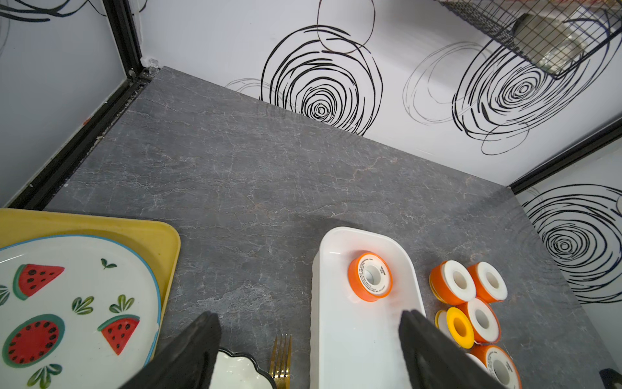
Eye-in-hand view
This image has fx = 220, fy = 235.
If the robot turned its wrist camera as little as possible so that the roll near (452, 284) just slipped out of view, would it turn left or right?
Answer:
left
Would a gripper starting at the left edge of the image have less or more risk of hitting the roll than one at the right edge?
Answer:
less
